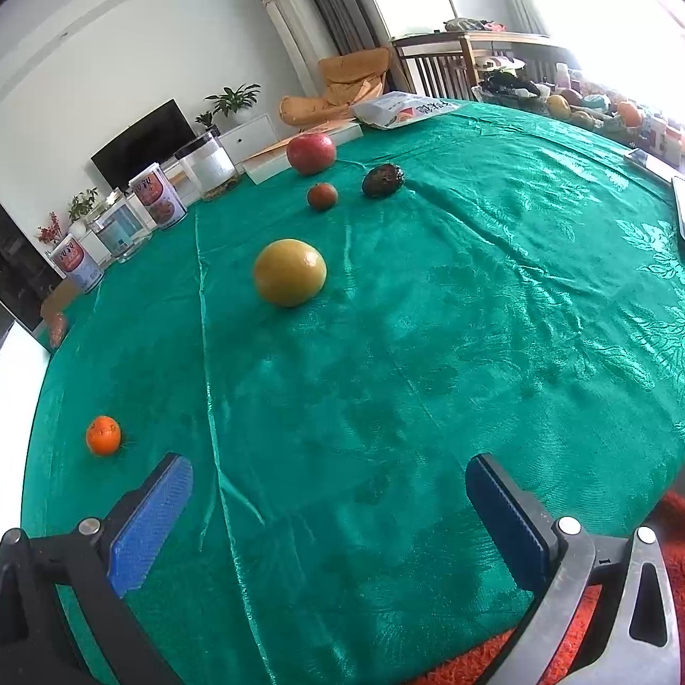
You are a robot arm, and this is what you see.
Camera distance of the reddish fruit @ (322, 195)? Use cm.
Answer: 30.4 cm
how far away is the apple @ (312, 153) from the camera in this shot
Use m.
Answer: 0.370 m
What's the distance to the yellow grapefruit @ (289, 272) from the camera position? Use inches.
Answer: 8.4 in
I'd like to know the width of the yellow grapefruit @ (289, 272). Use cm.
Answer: 5.2 cm
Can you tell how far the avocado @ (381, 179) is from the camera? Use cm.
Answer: 28.1 cm
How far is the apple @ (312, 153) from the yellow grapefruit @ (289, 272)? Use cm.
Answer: 27.0 cm
